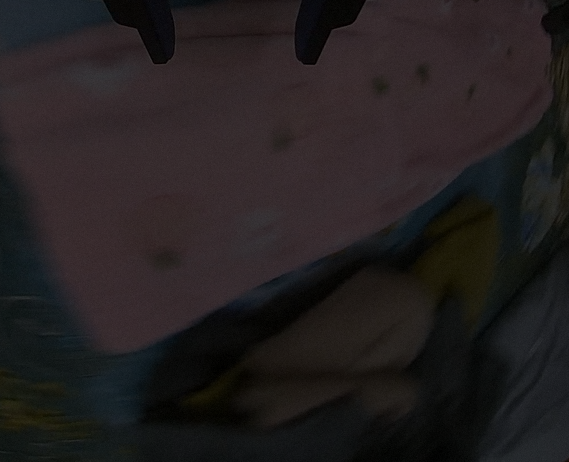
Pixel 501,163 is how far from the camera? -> Approx. 41.0 cm
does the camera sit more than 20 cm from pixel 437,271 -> Yes
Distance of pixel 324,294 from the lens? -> Approx. 35.1 cm
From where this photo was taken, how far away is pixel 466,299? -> Approx. 38.4 cm
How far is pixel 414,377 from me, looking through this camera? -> Approx. 31.5 cm
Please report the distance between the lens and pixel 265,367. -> Approx. 28.4 cm
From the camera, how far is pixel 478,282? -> Approx. 38.8 cm
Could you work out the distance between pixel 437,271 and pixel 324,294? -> Approx. 12.8 cm
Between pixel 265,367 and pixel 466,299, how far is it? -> Approx. 25.8 cm
